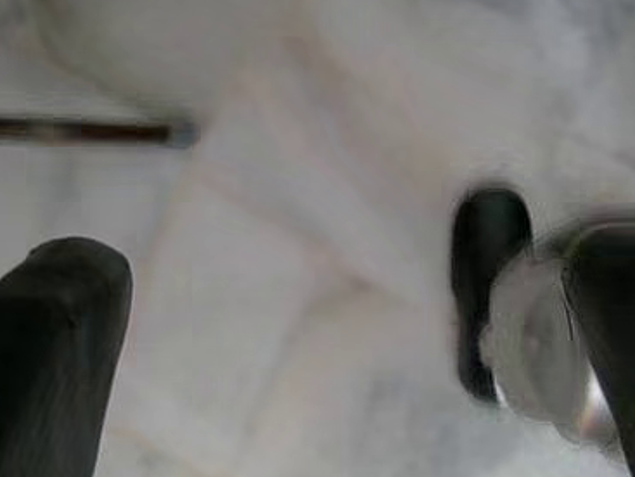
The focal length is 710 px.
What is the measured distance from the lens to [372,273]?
2.004 feet

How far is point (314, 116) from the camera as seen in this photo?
1.972ft

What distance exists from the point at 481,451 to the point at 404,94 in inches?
12.53

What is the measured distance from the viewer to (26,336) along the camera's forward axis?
0.071 m

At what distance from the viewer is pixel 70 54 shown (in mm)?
609

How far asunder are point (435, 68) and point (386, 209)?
126mm

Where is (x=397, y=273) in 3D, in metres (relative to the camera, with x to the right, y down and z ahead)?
(0.069, 0.030, 0.609)

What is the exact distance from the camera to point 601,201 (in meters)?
0.593

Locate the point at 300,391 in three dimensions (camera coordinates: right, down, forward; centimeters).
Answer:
(-1.6, 13.6, 62.6)

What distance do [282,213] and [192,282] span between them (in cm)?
10.2

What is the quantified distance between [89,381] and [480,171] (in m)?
0.545

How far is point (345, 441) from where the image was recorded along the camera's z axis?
627mm

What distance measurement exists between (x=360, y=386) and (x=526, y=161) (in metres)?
0.241

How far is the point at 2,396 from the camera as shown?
6.4 cm

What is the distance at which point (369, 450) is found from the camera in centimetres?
62.6

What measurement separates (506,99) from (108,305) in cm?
54.8

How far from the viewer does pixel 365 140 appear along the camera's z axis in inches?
23.63

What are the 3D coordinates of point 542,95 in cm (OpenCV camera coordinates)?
(18.8, -12.0, 58.7)
